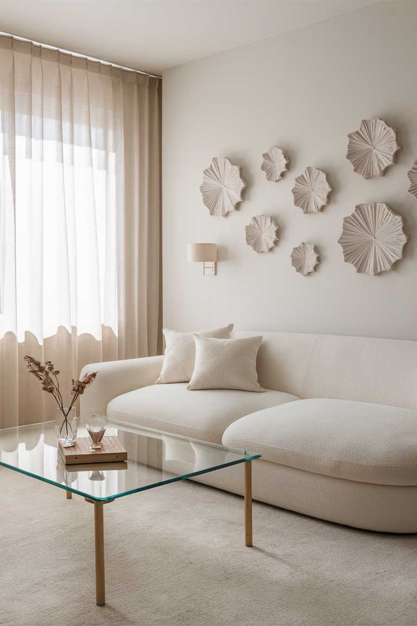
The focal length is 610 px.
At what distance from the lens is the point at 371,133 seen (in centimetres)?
384

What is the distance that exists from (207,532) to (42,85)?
3.41 m

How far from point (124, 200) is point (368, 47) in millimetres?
2240

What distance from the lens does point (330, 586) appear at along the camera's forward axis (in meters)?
2.33

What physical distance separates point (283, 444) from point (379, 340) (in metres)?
1.09

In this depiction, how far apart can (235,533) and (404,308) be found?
1797 mm

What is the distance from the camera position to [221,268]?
485cm

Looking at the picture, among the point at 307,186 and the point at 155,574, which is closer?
the point at 155,574

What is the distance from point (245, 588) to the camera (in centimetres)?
231

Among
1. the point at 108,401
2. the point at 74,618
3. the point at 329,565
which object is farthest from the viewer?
the point at 108,401

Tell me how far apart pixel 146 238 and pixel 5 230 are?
1.29m

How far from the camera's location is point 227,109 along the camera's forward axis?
4754 millimetres

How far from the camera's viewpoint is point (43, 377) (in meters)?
3.03

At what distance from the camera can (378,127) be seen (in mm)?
3811

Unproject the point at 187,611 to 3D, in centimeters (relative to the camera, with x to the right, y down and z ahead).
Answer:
(-8, 106, 216)

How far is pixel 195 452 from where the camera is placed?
107 inches

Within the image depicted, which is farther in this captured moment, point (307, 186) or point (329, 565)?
point (307, 186)

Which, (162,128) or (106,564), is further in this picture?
(162,128)

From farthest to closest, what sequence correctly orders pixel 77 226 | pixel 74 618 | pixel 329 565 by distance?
pixel 77 226
pixel 329 565
pixel 74 618

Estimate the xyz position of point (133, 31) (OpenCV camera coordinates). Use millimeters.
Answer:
(-532, -1990, 4297)

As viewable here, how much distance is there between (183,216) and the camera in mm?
5133

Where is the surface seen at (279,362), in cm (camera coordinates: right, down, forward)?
(48, 33, 405)

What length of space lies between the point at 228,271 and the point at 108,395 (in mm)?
1416
